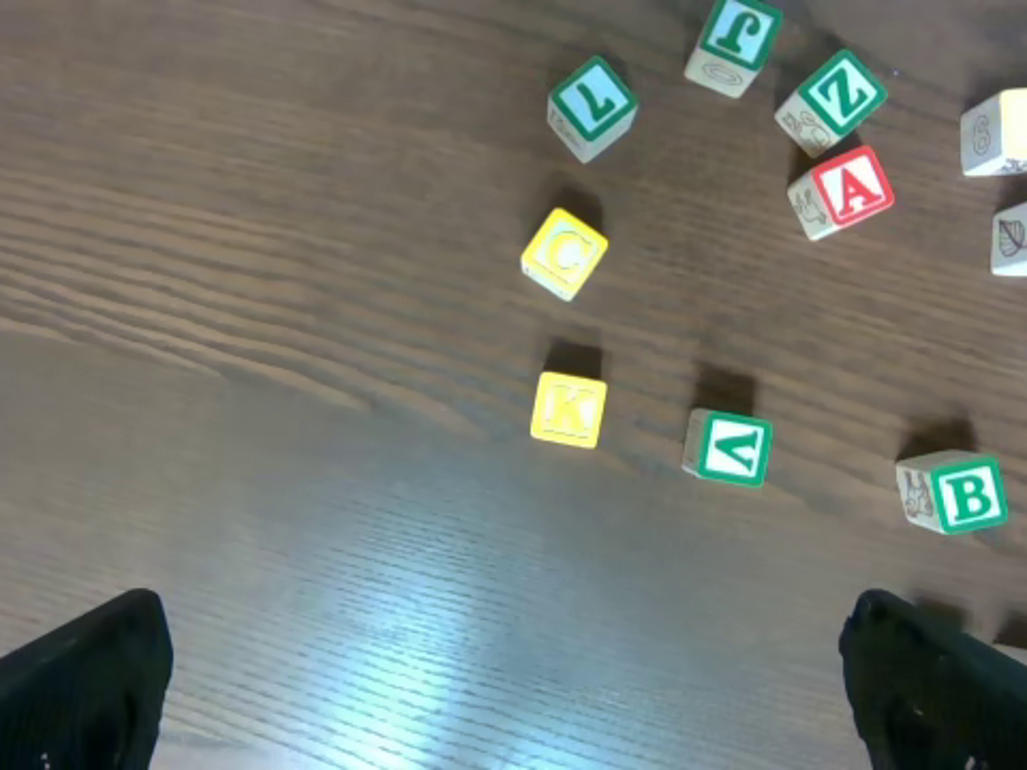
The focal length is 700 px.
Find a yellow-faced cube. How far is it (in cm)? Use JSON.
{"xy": [563, 255], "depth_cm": 31.2}
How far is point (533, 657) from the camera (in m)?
0.343
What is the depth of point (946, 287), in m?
0.334
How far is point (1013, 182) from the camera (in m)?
0.333
